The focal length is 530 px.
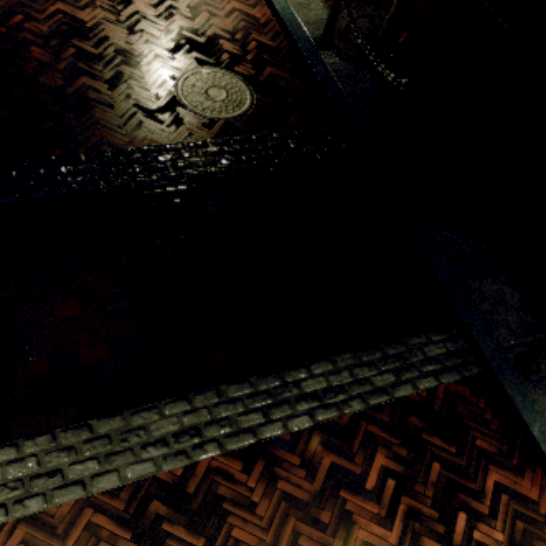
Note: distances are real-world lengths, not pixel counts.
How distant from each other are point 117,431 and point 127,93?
14.4ft

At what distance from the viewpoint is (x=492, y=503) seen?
4.58 metres

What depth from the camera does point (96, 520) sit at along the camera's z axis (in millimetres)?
3862

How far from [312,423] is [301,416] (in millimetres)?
121

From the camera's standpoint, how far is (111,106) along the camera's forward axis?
6674 mm

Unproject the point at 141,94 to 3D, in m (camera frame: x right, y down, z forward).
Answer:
(-1.64, -2.14, 6.90)

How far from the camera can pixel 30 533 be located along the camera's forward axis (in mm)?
3726

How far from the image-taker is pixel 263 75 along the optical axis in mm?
7662

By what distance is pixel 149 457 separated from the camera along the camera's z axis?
4225mm

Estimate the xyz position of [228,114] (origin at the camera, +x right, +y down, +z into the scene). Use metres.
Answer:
(-0.56, -1.94, 7.01)

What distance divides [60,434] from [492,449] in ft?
13.0

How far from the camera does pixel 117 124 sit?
6.51 m

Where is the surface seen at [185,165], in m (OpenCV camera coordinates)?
(-1.01, -1.18, 6.32)

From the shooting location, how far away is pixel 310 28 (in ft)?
27.3

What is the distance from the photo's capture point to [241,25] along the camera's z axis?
8.26m
